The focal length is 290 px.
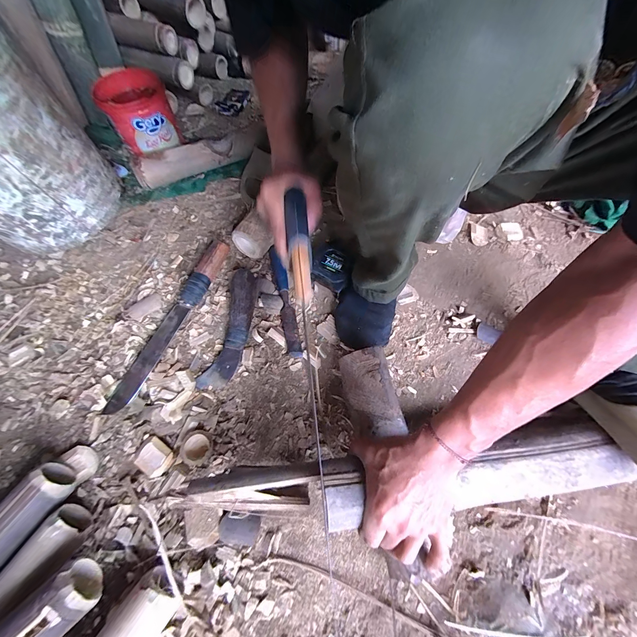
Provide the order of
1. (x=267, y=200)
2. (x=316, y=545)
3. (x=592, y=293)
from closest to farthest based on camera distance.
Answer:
(x=592, y=293), (x=267, y=200), (x=316, y=545)

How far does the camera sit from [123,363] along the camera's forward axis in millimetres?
488

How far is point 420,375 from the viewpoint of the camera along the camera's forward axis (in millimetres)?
465

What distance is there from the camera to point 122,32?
2.439 ft

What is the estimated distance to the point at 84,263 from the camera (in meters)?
0.581

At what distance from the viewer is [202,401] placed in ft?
1.496

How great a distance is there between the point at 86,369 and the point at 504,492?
0.636m

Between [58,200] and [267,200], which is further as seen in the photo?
[58,200]

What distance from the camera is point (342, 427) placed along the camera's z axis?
0.433 metres

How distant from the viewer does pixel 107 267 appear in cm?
57.4

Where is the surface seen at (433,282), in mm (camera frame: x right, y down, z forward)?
(219, -69, 540)

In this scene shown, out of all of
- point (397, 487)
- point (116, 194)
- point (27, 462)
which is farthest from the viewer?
point (116, 194)

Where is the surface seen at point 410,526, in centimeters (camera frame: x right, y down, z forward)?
(9.1, 20.5, 28.2)

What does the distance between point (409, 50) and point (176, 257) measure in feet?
1.871

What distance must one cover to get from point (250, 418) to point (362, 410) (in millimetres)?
174

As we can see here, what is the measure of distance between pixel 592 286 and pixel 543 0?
0.582 feet

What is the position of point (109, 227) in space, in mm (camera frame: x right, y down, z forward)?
(-453, -198, 620)

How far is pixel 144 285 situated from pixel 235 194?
29.0 centimetres

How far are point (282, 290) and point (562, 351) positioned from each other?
0.409m

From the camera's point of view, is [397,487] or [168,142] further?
[168,142]

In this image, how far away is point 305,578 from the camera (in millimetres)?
358

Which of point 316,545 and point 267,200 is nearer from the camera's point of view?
point 267,200

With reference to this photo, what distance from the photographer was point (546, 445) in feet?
1.134
